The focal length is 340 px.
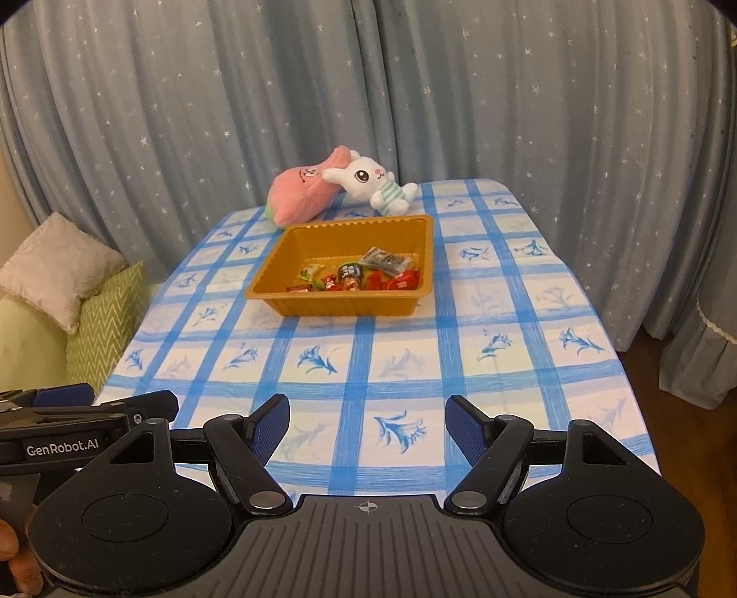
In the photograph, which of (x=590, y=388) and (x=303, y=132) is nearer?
(x=590, y=388)

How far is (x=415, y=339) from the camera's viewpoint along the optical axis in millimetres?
453

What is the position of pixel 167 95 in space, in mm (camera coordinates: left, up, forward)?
(593, 659, 731)

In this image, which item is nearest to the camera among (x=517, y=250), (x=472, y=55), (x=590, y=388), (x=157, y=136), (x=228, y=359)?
(x=590, y=388)

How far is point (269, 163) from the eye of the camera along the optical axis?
896mm

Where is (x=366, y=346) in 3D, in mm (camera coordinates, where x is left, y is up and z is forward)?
(2, -38, 459)

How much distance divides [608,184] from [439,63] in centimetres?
66.2

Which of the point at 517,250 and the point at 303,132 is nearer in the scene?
the point at 517,250

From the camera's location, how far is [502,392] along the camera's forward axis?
0.364 meters

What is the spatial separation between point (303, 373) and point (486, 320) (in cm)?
25.5

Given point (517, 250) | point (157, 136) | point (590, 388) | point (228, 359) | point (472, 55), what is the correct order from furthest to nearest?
1. point (157, 136)
2. point (472, 55)
3. point (517, 250)
4. point (228, 359)
5. point (590, 388)

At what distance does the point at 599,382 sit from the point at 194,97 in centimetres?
112.2

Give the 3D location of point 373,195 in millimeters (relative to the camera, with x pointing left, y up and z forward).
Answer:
(-11, 250, 671)

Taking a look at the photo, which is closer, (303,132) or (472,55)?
(472,55)

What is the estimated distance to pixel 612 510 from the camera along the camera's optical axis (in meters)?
0.045

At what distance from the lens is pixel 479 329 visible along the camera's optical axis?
1.463 feet

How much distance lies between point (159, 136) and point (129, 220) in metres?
0.385

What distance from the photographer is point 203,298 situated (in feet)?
2.023

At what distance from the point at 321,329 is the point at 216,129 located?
0.740 metres

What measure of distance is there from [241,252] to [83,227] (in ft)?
3.159

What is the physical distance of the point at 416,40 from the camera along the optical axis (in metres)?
0.604

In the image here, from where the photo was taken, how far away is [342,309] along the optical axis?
494mm

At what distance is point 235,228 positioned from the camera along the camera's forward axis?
84.6cm
